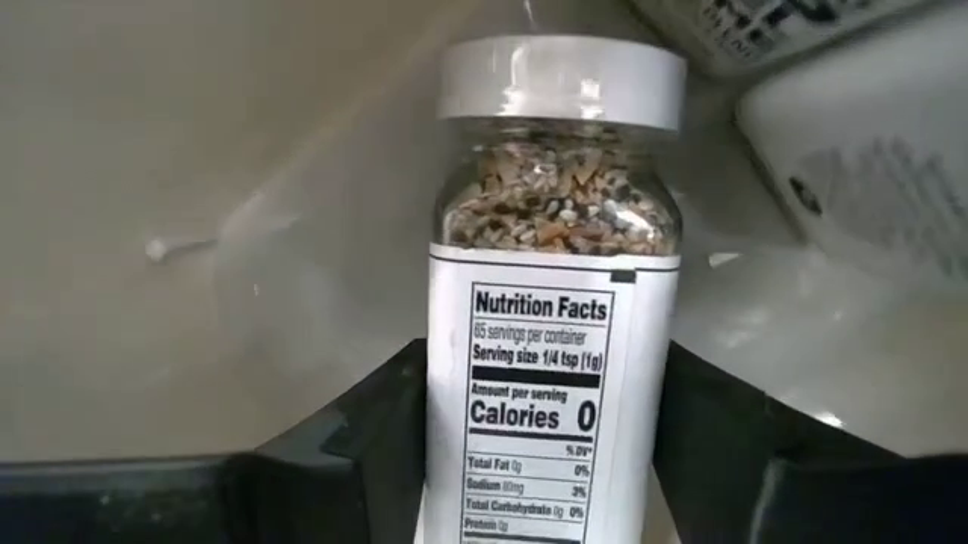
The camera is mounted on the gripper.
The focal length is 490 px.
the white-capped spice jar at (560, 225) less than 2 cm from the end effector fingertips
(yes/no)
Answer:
no
